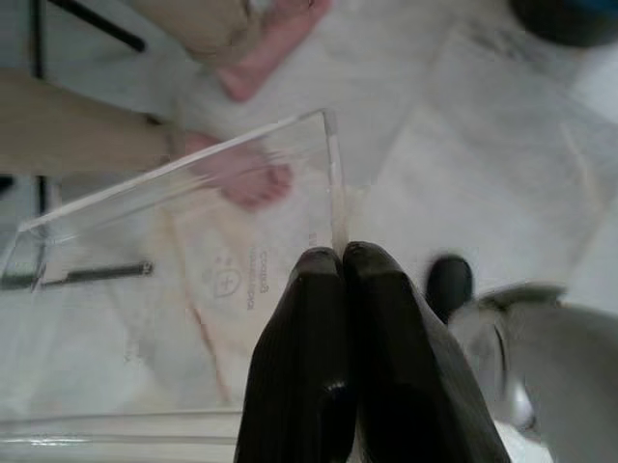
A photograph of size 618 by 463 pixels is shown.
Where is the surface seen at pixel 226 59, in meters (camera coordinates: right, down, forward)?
(-0.120, -0.238, 0.552)

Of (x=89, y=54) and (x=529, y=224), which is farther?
(x=89, y=54)

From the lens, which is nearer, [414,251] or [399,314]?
[399,314]

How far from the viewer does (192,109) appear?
78.0 centimetres

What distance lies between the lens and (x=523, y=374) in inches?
9.74

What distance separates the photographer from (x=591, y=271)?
57.4cm

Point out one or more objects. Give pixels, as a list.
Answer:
- clear plastic sheet (184, 251)

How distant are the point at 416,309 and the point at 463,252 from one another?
22.85 inches

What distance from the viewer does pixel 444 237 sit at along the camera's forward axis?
24.01 inches

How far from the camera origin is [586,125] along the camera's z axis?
23.00 inches

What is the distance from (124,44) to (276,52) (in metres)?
0.398

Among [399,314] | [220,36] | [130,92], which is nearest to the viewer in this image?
[399,314]

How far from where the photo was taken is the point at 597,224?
57.5 cm

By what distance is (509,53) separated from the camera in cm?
61.1

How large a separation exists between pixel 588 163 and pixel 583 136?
41mm

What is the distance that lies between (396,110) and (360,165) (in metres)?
0.106

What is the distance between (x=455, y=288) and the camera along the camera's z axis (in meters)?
0.580

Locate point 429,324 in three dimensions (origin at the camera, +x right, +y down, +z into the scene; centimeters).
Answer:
(1.9, 1.6, 6.4)
